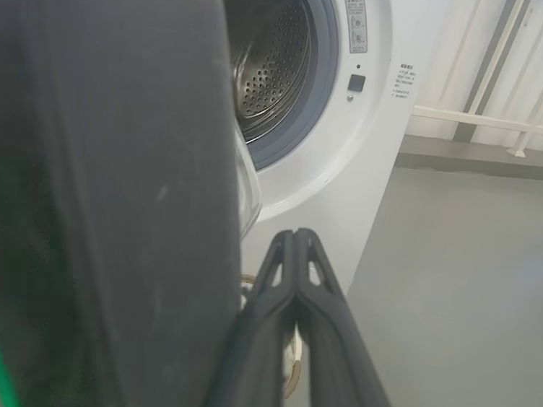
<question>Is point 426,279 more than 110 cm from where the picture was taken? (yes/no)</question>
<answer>No</answer>
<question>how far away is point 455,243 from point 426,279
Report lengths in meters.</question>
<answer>0.200 m</answer>
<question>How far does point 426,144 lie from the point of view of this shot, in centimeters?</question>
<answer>134.8 cm</answer>
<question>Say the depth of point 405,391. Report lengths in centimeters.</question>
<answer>57.6 cm</answer>
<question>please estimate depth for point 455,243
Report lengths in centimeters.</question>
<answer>92.1 cm</answer>
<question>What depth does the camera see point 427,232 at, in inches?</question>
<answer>37.3 in</answer>
